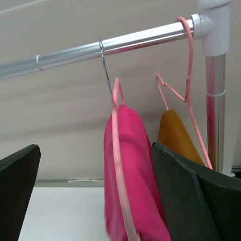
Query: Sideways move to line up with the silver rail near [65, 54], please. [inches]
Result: Estimate: 1.5 in to the left.
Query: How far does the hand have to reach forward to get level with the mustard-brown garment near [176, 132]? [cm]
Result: 13.8 cm.
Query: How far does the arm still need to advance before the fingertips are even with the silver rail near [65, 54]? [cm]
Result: 13.9 cm in the pointing direction.
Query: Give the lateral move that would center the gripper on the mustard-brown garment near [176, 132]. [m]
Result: That's 0.143 m to the right.
